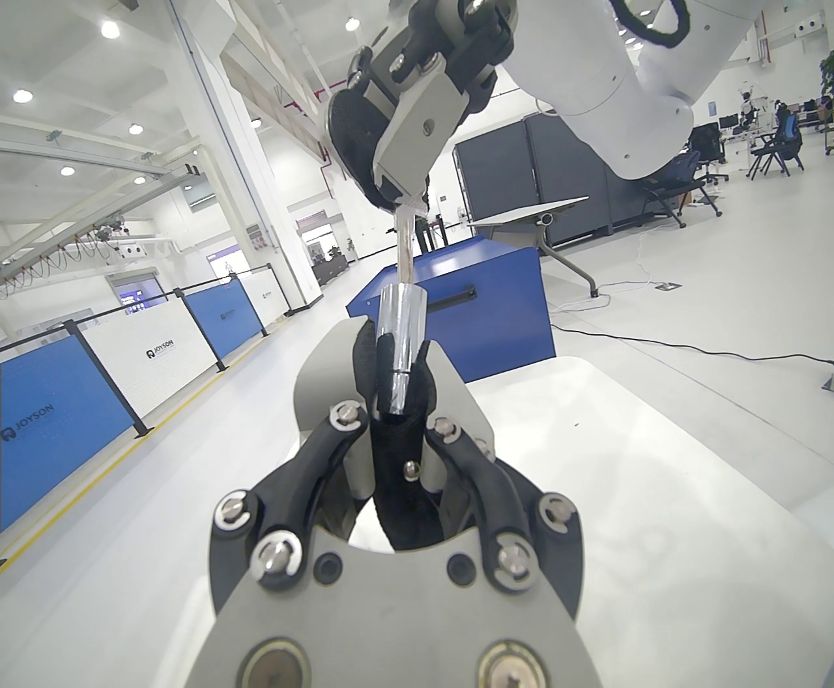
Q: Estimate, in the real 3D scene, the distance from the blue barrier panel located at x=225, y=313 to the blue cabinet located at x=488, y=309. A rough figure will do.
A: 479 cm
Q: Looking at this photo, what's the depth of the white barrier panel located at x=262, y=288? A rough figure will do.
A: 567 cm
